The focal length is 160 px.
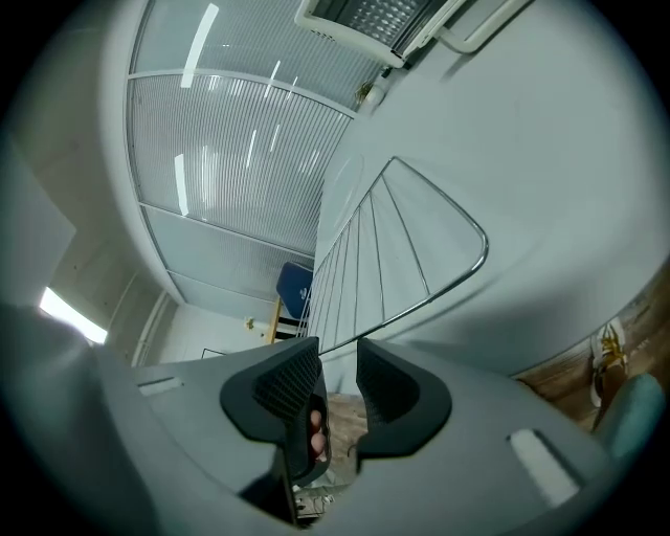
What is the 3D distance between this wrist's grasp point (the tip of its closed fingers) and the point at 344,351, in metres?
0.10

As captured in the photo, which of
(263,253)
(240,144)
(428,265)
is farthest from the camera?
(263,253)

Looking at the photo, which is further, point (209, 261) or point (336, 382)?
point (209, 261)

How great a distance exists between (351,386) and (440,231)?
0.18m

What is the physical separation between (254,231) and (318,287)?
1085 mm

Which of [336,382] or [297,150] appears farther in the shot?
[297,150]

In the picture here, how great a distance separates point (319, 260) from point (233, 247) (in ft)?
4.17

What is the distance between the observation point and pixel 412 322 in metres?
0.11

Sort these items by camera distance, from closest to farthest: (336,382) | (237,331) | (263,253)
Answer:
(336,382) < (263,253) < (237,331)

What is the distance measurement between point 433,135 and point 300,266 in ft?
2.57

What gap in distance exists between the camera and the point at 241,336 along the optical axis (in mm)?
2491

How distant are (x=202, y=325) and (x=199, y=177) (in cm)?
272.5

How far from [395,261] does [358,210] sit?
14.3 cm

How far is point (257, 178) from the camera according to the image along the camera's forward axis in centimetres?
86.8

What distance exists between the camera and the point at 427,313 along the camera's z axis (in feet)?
0.34

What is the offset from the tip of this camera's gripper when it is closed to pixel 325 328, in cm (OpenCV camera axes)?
(-1.0, 5.7, 14.7)

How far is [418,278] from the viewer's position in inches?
4.63

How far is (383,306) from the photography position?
0.14m

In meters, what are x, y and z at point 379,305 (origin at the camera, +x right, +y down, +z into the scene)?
(0.043, 0.042, 0.149)

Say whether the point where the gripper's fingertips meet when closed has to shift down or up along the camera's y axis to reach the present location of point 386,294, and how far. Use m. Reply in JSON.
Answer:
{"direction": "up", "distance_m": 0.023}

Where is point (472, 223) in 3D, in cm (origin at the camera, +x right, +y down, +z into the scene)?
(9.1, -2.6, 8.3)

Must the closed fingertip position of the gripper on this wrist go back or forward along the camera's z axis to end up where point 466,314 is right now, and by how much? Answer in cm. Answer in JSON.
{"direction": "back", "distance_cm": 3.0}

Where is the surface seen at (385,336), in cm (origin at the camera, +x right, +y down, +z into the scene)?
(4.6, 6.7, 13.3)

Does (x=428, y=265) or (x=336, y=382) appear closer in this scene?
(x=428, y=265)

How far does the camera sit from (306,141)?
0.73m

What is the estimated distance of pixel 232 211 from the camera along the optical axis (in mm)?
1034

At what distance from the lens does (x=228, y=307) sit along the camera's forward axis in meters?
2.25
